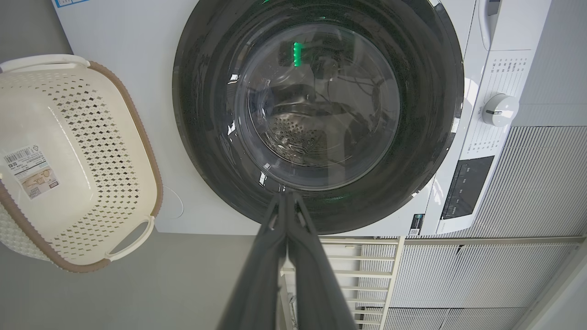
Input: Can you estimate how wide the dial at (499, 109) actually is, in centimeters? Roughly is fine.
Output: 5 cm
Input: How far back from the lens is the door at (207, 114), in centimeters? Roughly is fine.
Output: 36 cm
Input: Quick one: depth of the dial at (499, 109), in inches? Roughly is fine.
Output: 13 in
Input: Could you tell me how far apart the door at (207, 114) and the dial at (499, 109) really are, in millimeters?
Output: 455 mm
